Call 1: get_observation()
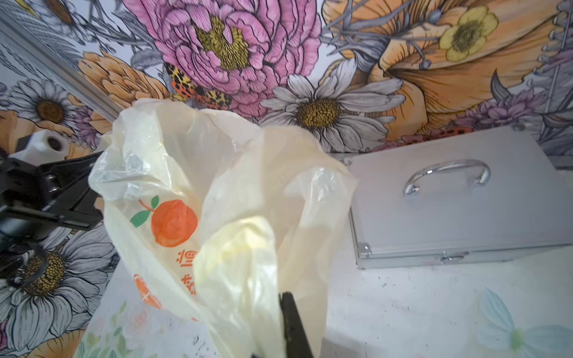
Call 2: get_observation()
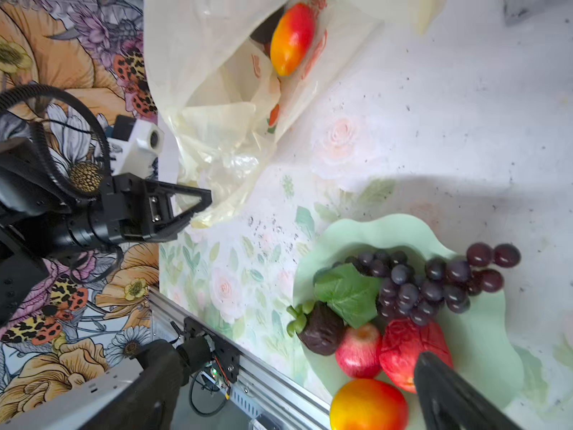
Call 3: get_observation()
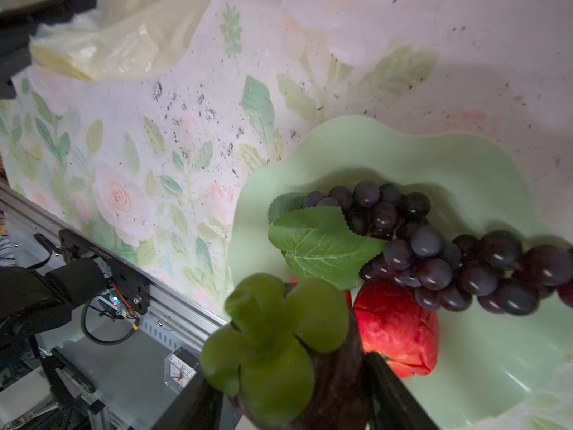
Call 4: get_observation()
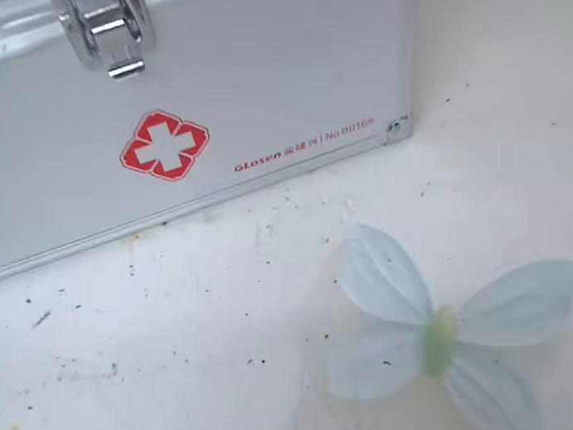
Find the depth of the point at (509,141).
29.7 cm
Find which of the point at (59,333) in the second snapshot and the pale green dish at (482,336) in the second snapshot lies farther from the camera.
The point at (59,333) in the second snapshot
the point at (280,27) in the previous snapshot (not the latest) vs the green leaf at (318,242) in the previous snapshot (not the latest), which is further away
The point at (280,27) in the previous snapshot (not the latest)
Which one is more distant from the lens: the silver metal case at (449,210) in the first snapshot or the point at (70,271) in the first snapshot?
The point at (70,271) in the first snapshot
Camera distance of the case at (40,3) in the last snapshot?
19.8 cm
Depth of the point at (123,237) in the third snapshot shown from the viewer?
37.0 cm
